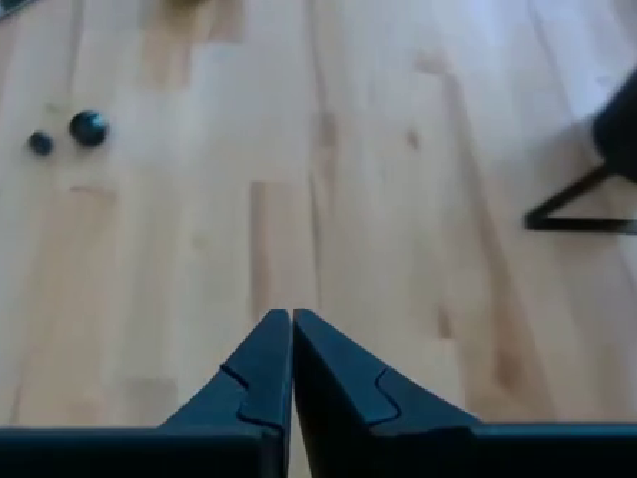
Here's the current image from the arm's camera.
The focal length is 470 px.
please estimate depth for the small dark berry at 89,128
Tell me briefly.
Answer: It's about 12.1in away.
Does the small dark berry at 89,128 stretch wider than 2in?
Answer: no
